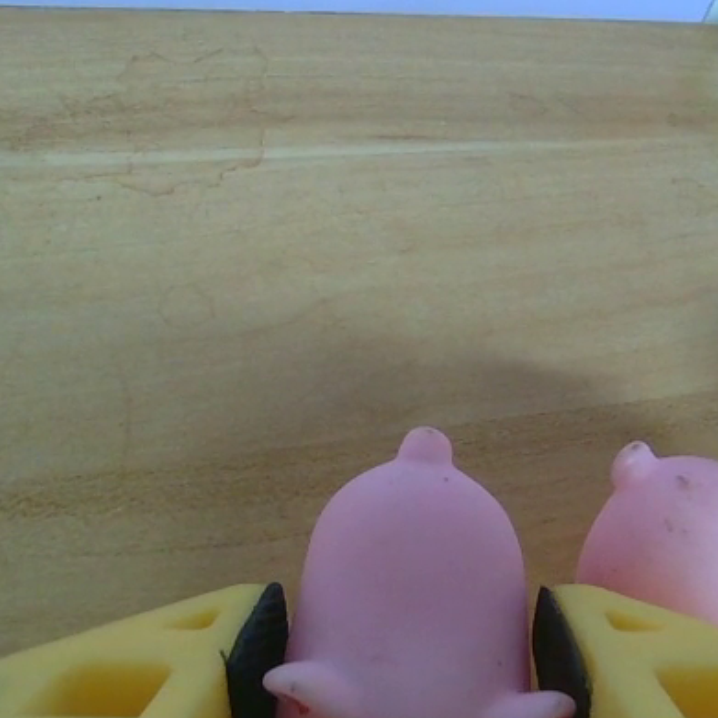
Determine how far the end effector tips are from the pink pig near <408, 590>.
Approximately 13 mm
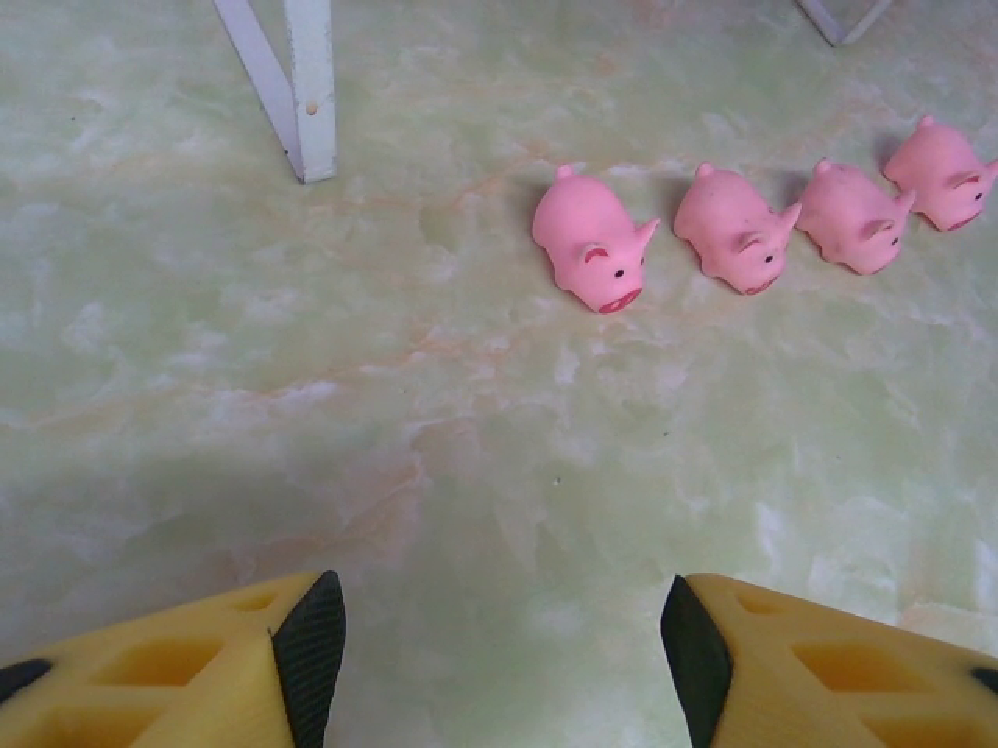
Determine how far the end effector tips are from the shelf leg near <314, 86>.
Approximately 142 mm
